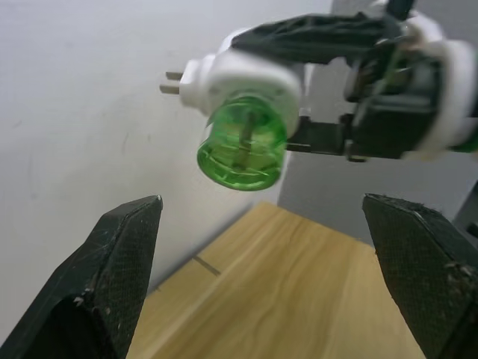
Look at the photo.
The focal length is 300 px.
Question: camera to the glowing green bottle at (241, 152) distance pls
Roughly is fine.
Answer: Estimated at 12 cm.

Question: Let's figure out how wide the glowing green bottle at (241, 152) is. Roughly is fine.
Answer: My estimate is 3 cm.

